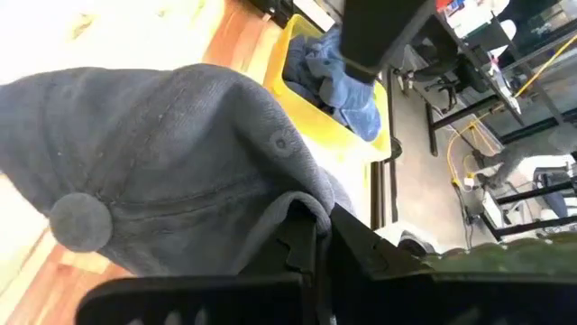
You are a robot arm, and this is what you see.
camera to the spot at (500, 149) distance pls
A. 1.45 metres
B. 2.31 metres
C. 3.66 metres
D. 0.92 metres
C. 3.66 metres
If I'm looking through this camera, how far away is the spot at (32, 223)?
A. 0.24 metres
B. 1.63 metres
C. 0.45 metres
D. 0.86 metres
A. 0.24 metres
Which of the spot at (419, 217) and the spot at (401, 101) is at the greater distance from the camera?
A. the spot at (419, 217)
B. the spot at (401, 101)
B. the spot at (401, 101)
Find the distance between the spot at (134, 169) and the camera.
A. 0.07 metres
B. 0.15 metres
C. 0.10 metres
C. 0.10 metres
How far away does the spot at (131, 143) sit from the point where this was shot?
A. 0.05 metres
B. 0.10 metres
B. 0.10 metres
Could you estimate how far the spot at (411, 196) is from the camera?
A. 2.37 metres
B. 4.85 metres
A. 2.37 metres
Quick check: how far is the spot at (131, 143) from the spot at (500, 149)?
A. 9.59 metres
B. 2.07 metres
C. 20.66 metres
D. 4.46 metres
D. 4.46 metres
